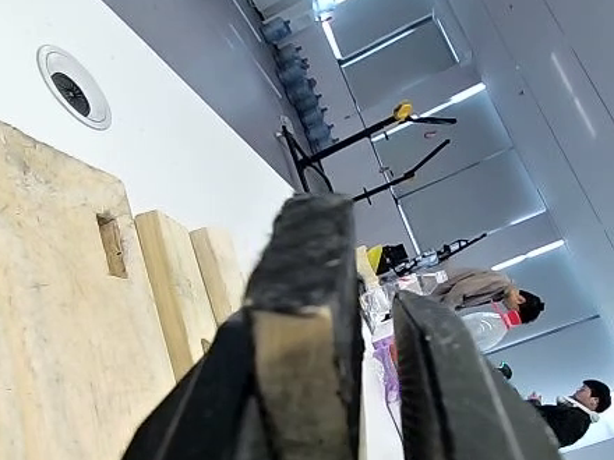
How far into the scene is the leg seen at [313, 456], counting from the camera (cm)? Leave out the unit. 6.8
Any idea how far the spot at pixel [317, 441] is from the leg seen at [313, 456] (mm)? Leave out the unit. 4
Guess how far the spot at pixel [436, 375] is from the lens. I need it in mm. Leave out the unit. 59
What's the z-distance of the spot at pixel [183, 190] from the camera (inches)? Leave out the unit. 16.2
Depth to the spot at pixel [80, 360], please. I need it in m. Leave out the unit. 0.190
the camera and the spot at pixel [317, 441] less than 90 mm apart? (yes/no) Yes
